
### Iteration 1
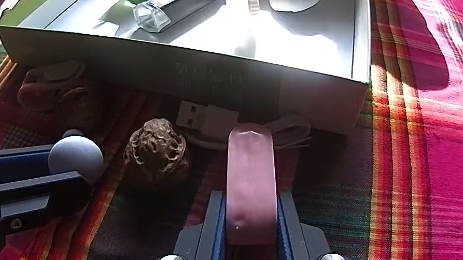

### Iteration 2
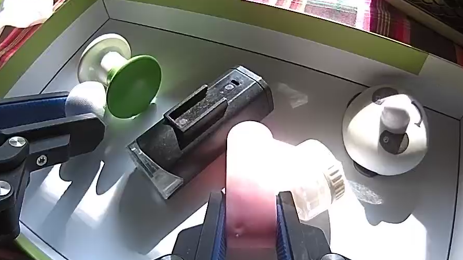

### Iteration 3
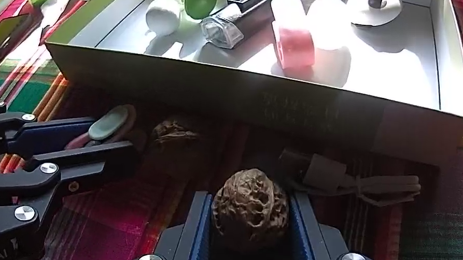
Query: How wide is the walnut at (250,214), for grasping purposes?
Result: Somewhere near 0.027m.
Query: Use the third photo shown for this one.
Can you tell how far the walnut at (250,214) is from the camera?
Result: About 0.104m from the camera.
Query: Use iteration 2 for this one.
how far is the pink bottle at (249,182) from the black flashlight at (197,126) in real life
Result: The distance is about 0.032m.
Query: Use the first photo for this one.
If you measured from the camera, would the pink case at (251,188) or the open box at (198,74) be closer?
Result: The pink case, by the look of it.
